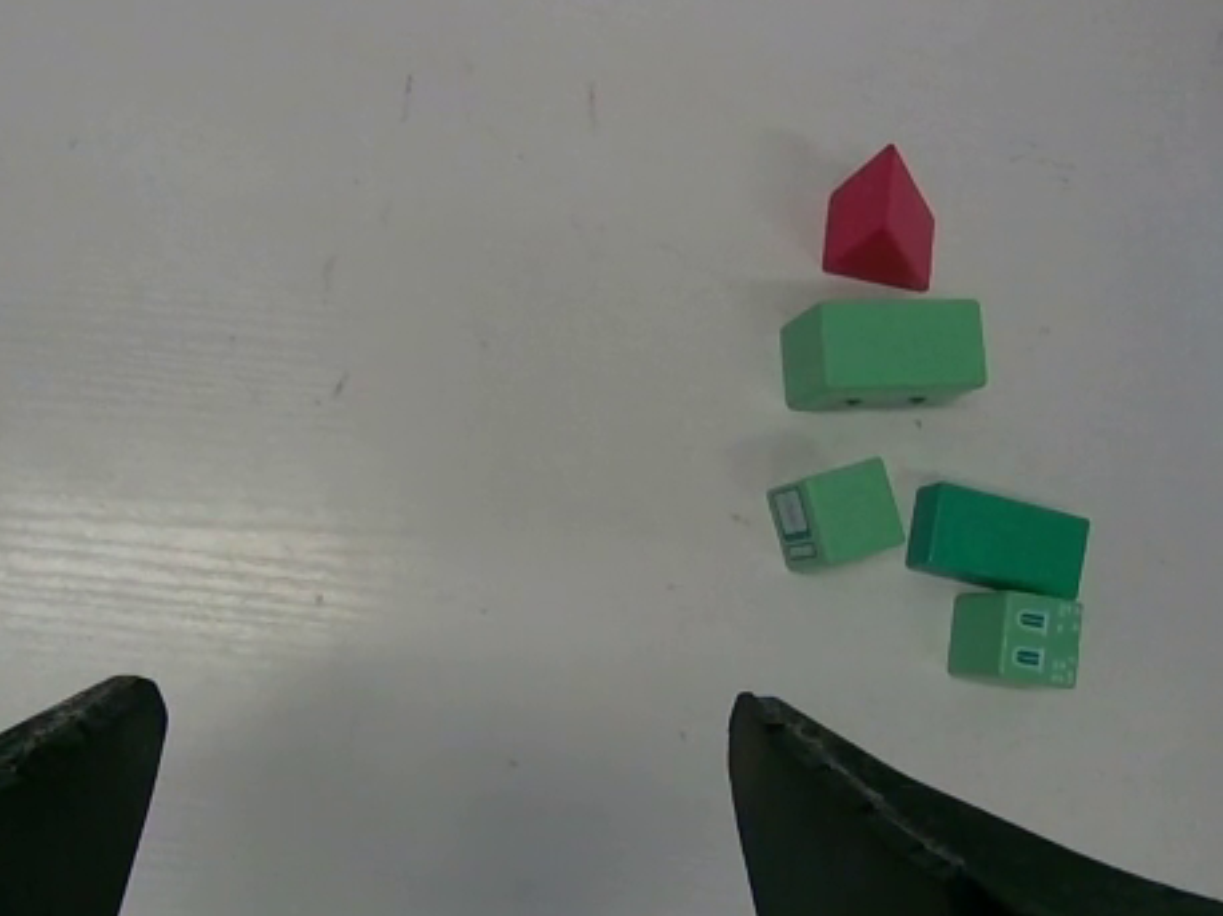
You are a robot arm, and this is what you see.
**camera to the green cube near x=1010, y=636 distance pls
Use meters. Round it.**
0.34

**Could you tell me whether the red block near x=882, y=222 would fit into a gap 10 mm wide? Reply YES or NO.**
NO

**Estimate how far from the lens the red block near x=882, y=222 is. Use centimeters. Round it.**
34

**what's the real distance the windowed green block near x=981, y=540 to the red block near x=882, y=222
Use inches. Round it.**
4

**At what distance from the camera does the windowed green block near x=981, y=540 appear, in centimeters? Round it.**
36

